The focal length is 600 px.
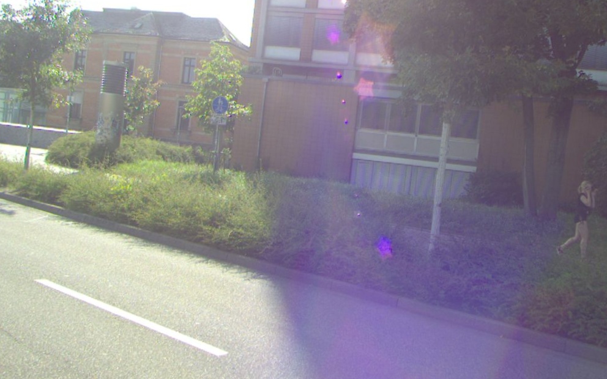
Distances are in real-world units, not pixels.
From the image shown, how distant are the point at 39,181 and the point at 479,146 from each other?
60.7 feet

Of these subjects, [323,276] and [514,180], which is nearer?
[323,276]

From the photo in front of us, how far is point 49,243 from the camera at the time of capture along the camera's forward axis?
899 centimetres

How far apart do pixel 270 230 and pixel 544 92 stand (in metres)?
4.26

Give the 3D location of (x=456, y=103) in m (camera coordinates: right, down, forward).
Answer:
(1.85, -1.00, 7.15)

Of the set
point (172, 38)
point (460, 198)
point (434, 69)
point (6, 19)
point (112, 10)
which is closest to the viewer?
point (434, 69)

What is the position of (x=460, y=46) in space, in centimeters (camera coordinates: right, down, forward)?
(205, -179, 768)

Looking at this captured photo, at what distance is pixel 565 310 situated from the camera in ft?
20.1

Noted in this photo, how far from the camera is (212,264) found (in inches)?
345

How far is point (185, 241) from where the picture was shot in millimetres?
9954

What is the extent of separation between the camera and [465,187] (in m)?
25.8

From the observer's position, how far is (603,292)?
6.01 metres

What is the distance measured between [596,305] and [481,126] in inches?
831

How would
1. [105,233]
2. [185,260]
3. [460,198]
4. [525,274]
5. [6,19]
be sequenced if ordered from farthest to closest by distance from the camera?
[460,198], [6,19], [105,233], [185,260], [525,274]

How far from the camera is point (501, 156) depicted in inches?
1014

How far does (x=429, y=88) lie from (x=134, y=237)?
5.63 metres

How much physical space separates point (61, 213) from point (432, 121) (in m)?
21.2

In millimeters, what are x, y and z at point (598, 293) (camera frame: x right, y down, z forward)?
(3052, 1035, 6031)

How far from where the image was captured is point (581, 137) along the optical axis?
965 inches

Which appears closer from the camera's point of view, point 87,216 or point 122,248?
point 122,248

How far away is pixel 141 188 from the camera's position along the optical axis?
1147cm

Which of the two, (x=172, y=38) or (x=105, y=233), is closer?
(x=105, y=233)

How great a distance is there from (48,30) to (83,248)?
24.8 feet
